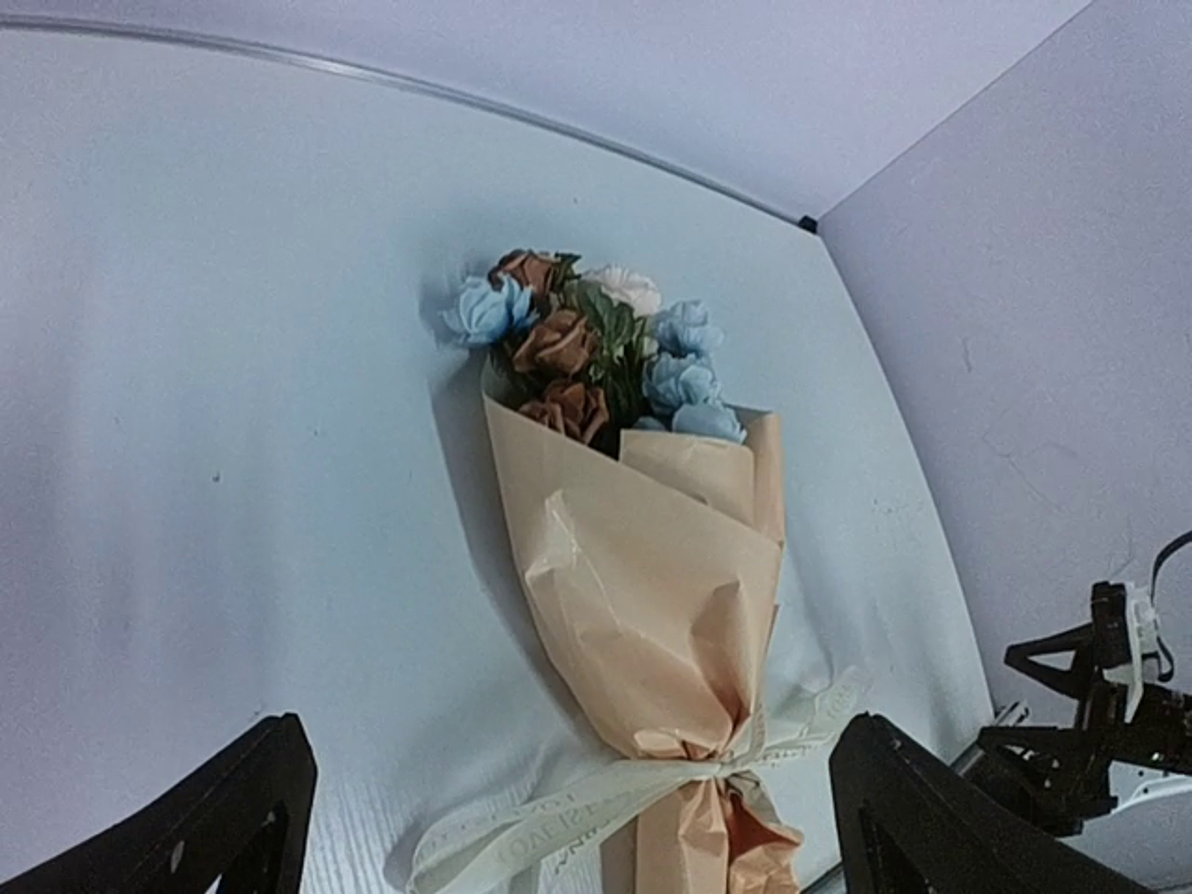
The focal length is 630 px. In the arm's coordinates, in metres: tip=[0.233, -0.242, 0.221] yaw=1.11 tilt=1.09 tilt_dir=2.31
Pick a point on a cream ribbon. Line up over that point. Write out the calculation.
Cream ribbon: pixel (470, 855)
Going straight down, the gripper lands at: (304, 746)
Offset right in the picture ~ 0.086 m
Offset up in the picture ~ -0.049 m
Picture right, in the arm's axes = (cos(yaw), sin(yaw)) = (cos(1.11), sin(1.11)) = (0.445, 0.896)
Picture up, in the arm's axes = (-sin(yaw), cos(yaw)) = (-0.896, 0.445)
Move = offset right * picture right + offset up * picture up = 0.086 * (0.445, 0.896) + (-0.049) * (-0.896, 0.445) = (0.082, 0.055) m
New position = tip + move = (0.233, -0.242) + (0.082, 0.055) = (0.315, -0.187) m
Distance to move = sqrt(0.082**2 + 0.055**2) = 0.099 m
Lined up to begin with (within 0.02 m)? 0.099 >= 0.02, so no
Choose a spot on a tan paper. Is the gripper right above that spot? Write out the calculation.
Tan paper: pixel (647, 554)
Going straight down, the gripper lands at: (304, 746)
Offset right in the picture ~ 0.138 m
Offset up in the picture ~ 0.105 m
Picture right, in the arm's axes = (cos(yaw), sin(yaw)) = (cos(1.11), sin(1.11)) = (0.445, 0.896)
Picture up, in the arm's axes = (-sin(yaw), cos(yaw)) = (-0.896, 0.445)
Move = offset right * picture right + offset up * picture up = 0.138 * (0.445, 0.896) + 0.105 * (-0.896, 0.445) = (-0.033, 0.170) m
New position = tip + move = (0.233, -0.242) + (-0.033, 0.170) = (0.200, -0.072) m
Distance to move = sqrt((-0.033)**2 + 0.170**2) = 0.173 m
Lined up (within 0.02 m)? 0.173 >= 0.02, so no
